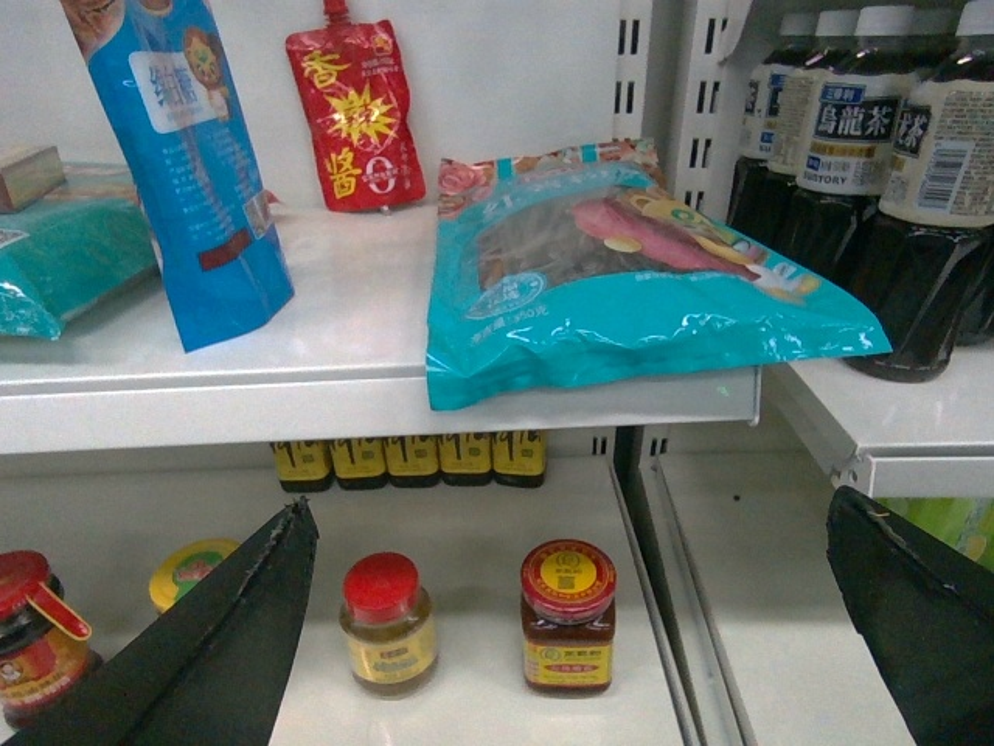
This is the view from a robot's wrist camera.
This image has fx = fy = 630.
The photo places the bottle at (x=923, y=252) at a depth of 364 mm.
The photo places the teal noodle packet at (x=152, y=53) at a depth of 283 mm.
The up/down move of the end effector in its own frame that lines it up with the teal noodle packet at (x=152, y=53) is 58 mm up.
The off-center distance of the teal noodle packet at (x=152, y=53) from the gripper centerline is 170 mm to the left.
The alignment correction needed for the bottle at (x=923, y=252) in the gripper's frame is 236 mm to the right and 46 mm down.
